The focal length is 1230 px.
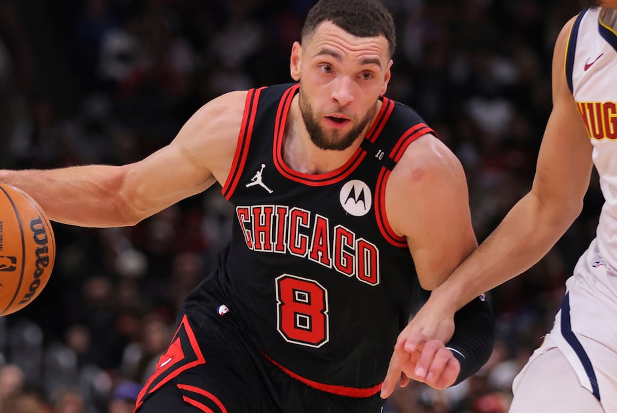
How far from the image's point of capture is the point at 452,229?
182 inches

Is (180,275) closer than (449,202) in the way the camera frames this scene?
No

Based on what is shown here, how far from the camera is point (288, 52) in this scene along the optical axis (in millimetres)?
15880

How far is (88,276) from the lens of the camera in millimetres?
13570

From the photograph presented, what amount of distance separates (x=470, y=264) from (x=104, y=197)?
1.61 meters

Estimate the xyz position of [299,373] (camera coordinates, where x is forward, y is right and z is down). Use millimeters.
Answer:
(4901, -33, 659)

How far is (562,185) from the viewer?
450 centimetres

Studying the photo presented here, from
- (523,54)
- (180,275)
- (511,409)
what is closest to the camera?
(511,409)

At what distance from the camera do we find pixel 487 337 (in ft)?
15.1

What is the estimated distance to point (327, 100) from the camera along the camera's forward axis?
15.1 feet

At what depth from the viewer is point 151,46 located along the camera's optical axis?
53.3 ft

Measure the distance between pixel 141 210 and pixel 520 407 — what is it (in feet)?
6.34

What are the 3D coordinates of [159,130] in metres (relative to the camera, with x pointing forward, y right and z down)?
(15.12, -1.82, -0.94)

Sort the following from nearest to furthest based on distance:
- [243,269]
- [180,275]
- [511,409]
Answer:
[511,409]
[243,269]
[180,275]

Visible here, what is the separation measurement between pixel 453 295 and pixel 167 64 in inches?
477

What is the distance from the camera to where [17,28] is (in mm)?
17203

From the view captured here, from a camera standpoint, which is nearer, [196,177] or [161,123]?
[196,177]

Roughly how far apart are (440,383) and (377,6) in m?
1.53

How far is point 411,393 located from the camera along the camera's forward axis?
36.4 feet

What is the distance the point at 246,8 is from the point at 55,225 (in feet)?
14.2

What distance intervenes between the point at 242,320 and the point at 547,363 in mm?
1367

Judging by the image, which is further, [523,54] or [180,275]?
[523,54]

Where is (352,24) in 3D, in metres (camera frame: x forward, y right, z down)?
(4.61, 0.16, -0.68)
